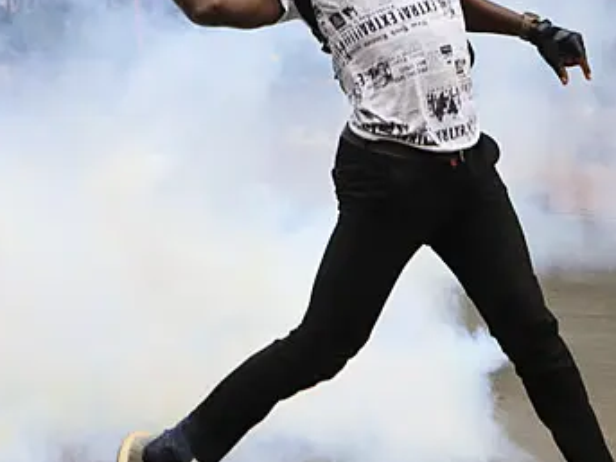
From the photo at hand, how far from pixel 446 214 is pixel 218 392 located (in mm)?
651

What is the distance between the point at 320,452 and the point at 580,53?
1339 millimetres

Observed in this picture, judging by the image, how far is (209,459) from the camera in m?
4.61

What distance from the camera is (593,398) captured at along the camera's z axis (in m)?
6.30

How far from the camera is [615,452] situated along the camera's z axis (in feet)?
18.5

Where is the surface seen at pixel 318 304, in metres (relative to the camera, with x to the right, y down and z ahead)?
(0.02, 0.15, 4.47)

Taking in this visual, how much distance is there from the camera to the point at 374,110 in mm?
4353

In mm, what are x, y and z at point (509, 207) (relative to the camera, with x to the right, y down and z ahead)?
(426, -49, 4488)

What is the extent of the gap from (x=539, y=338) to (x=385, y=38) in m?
0.71

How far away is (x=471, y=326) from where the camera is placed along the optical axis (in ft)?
21.5

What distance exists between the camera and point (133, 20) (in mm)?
7359

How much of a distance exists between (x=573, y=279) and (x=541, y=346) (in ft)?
13.3

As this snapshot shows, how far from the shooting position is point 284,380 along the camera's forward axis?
14.8 feet

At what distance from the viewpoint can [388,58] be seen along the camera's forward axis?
14.3 feet

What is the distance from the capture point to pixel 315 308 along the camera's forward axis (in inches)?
176

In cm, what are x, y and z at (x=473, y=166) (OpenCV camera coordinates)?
(34, -13, 438)

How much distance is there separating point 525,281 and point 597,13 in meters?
7.54
